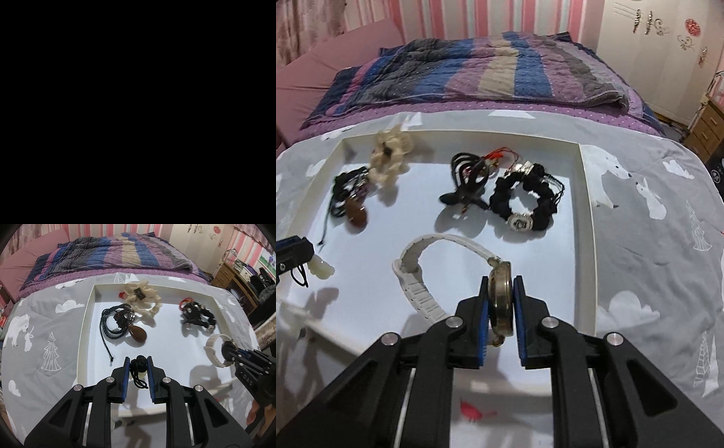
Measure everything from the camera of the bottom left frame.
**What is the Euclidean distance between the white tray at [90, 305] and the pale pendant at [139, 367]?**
Approx. 14.9 cm

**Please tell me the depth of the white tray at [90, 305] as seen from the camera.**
Approx. 18.6 cm

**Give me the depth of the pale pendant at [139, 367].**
Approx. 11.7 cm

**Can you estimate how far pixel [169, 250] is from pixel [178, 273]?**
Approx. 61.2 cm

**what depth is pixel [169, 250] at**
Approx. 105.6 cm

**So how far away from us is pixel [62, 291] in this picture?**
Approx. 22.4 cm

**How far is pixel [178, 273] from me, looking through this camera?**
Approx. 82.9 cm

